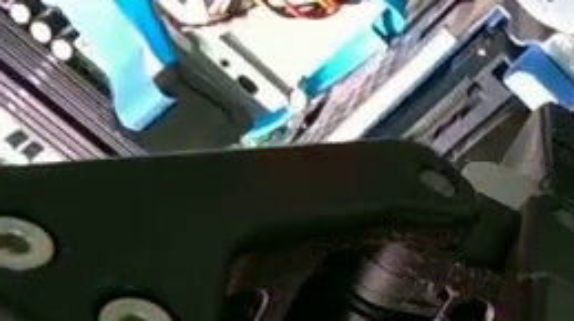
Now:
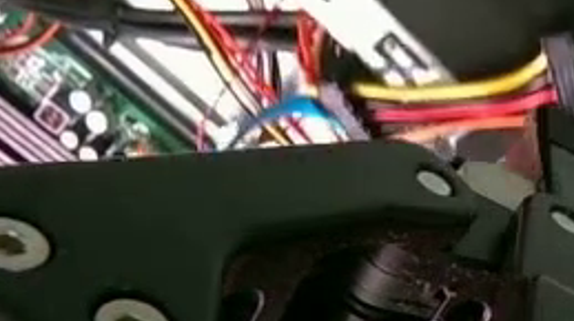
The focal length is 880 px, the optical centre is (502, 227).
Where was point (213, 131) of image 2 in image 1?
[178, 11]
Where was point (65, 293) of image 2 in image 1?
on the gripper
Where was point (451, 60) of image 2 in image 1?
out of view
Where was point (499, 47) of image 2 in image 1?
out of view
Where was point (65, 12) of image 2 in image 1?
out of view
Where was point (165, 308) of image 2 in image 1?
on the gripper
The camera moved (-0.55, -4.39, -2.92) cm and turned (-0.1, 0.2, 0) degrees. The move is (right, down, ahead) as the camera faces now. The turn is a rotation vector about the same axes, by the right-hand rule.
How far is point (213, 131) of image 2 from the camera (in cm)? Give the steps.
Same point in image 1: (178, 11)
Lens distortion: small
Without the rotation = (178, 11) rotated by (0.1, -0.2, 0) degrees = (174, 9)
Parallax in y = 9 - 131 = -122 px
Pixels from centre = 9 - 227 = -218 px
Depth = (focal length * move down - pixels from centre * move ahead) / parallax = (880 * (-4.39) - (-218) * (-2.92)) / (-122) = (-3863.2 - 636.56) / (-122) = -4499.76 / (-122) = 36.9 cm
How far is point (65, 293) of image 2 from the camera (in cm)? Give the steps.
Same point in image 1: it moves with the camera, so can't triangulate
Depth by eye ~ 7.1 cm
